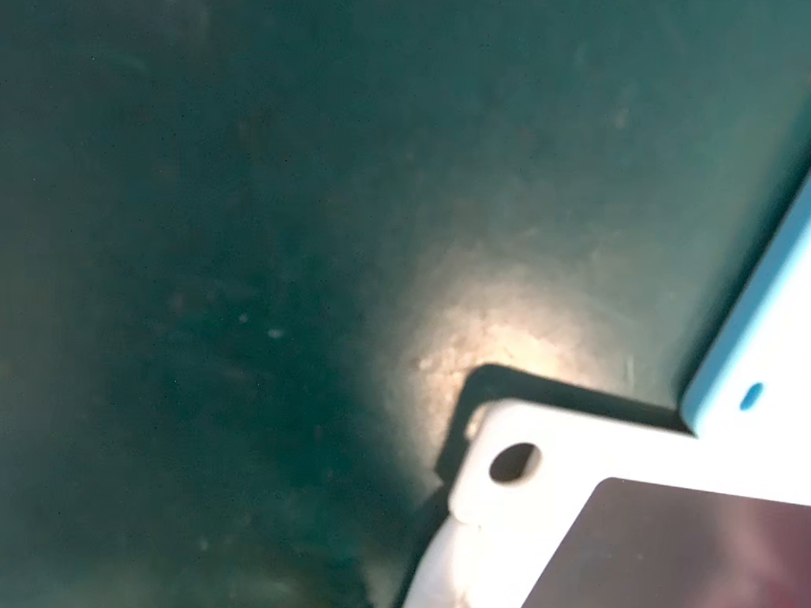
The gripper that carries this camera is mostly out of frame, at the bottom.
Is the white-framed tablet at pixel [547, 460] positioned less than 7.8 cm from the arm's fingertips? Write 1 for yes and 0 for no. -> 1
